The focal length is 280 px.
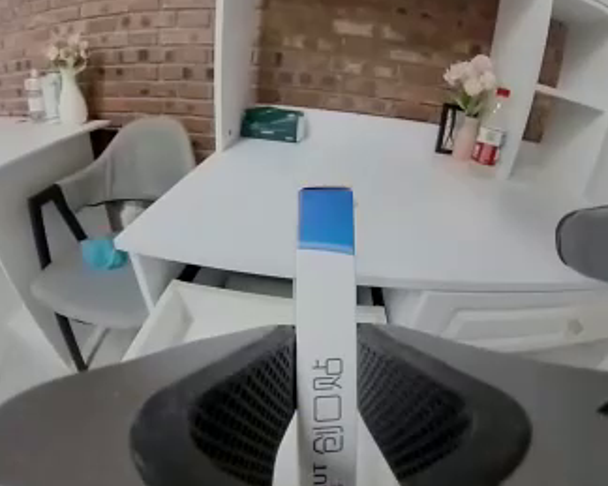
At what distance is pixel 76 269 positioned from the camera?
0.707m

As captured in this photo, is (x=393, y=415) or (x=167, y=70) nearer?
(x=393, y=415)

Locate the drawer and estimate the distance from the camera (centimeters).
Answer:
(216, 314), 47.9 centimeters

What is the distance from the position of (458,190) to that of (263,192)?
1.351 feet

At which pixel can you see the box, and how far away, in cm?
(325, 338), 10.6 cm

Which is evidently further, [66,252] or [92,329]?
[92,329]

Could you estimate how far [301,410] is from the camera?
107 mm

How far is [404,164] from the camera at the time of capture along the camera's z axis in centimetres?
66.3

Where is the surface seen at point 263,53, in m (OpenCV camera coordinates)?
(-0.135, -0.579, 0.742)

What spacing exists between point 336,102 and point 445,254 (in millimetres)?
652

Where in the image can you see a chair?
(107, 205)

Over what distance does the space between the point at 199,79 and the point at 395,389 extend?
39.59 inches

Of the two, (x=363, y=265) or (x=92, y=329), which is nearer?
(x=363, y=265)

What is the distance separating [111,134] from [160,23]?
47.7 centimetres

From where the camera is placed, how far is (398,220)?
0.439 meters

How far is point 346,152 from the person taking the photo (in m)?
0.695

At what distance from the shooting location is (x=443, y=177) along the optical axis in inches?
24.08

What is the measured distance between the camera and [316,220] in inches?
4.25

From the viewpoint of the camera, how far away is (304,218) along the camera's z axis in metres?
0.108

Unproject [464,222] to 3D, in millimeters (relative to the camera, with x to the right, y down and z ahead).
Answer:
(274, -27, 442)
